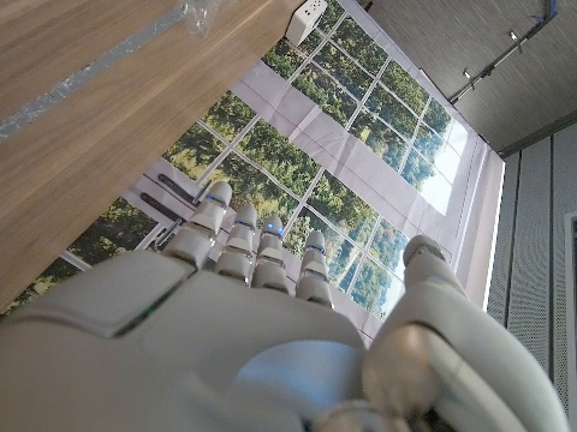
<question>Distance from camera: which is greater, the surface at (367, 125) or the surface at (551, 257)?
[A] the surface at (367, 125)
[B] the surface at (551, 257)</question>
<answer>B</answer>
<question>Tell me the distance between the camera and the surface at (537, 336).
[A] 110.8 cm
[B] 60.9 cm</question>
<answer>A</answer>
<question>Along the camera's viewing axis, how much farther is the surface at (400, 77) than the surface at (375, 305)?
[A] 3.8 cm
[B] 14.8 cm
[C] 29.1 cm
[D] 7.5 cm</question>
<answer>C</answer>
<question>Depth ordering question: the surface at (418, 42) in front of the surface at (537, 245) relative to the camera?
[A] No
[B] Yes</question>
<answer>A</answer>
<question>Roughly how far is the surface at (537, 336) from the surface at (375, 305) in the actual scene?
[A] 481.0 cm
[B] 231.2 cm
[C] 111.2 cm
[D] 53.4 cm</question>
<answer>C</answer>
